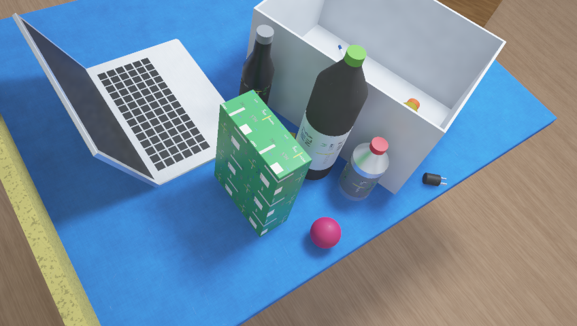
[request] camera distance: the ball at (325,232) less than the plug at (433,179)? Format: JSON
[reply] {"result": true}
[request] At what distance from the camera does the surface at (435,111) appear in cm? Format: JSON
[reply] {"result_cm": 106.7}
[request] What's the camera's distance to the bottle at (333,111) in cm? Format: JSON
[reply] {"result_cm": 72.6}
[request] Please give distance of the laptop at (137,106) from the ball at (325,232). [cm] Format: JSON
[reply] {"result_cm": 45.1}
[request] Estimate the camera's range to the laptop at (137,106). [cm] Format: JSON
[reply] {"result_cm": 91.3}
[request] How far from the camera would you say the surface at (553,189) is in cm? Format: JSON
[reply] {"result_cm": 209.9}
